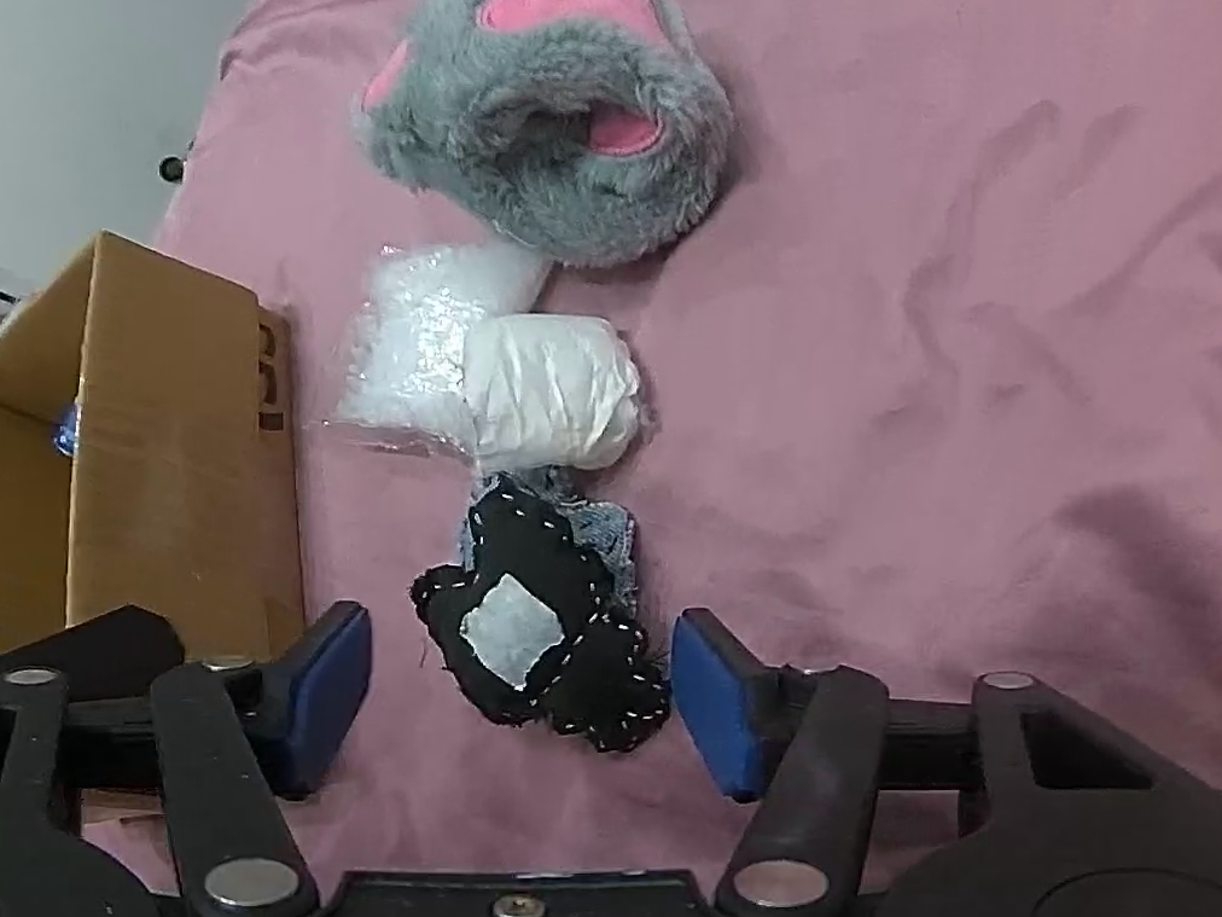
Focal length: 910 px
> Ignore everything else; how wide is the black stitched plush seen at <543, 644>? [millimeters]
58 millimeters.
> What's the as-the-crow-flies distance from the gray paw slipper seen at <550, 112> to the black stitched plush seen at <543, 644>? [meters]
0.123 meters.
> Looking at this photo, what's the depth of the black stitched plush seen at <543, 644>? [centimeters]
19.8 centimeters.
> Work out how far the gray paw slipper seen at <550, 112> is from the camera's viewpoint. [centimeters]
20.7 centimeters.
